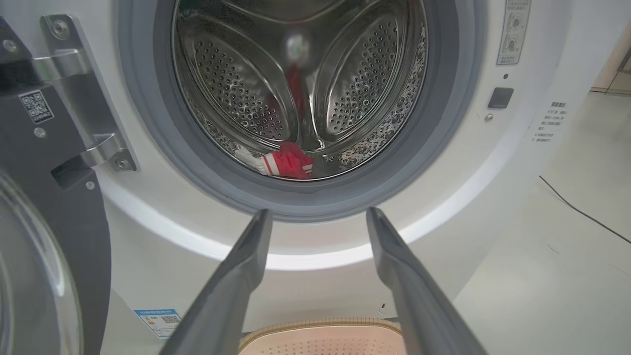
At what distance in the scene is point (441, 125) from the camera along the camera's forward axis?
0.244 m

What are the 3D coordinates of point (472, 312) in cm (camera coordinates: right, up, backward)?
(33.7, -29.6, -50.2)

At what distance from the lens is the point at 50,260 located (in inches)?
4.11

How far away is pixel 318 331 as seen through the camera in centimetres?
34.1

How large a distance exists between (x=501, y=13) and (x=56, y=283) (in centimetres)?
34.8

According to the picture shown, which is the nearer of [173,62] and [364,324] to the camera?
[173,62]

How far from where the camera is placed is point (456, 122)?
24.3 cm

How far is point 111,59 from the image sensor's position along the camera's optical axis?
185mm

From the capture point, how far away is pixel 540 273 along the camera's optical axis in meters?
0.595

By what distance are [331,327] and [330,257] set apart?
101 millimetres

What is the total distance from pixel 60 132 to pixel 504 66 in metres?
0.372

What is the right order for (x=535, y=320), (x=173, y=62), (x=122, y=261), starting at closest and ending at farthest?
1. (x=173, y=62)
2. (x=122, y=261)
3. (x=535, y=320)

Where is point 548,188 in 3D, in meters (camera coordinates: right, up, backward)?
(0.928, -0.053, -0.913)

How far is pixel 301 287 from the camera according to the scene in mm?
354

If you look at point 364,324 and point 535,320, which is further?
point 535,320

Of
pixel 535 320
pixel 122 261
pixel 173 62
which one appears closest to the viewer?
pixel 173 62

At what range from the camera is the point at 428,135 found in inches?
10.05

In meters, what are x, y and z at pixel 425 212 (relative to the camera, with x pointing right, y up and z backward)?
(0.145, -0.050, -0.314)

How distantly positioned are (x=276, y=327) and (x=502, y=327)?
1.560 ft

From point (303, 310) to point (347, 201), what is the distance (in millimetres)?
220

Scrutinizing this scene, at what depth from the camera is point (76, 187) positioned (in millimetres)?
177

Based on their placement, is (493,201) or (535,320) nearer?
(493,201)

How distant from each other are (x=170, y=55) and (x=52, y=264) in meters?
0.185
